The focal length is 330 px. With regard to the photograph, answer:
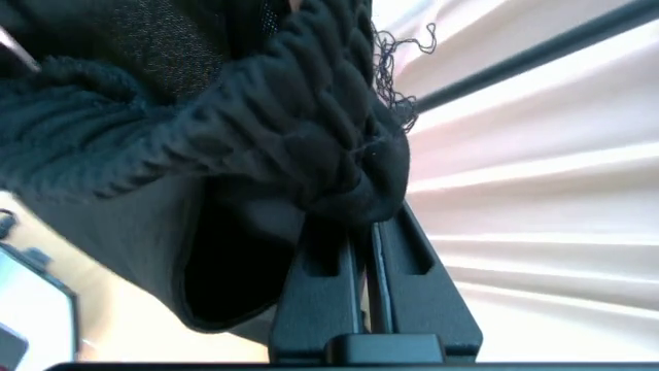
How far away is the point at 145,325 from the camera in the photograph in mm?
993

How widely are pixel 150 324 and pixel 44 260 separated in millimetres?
337

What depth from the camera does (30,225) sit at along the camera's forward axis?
0.862 m

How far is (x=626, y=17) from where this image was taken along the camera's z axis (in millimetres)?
258

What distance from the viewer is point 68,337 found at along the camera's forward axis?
70.1cm

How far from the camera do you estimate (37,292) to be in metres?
0.696

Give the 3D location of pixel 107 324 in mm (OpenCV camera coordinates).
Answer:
(-636, 401, 942)

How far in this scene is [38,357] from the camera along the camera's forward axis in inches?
26.34

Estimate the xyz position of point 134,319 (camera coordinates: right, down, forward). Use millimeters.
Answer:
(-578, 403, 977)

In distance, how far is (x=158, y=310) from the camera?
1.019m

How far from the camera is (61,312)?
2.322 feet

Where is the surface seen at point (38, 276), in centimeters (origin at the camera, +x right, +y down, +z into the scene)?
(-62.5, 19.8, 70.3)

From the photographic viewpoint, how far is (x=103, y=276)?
0.946 meters
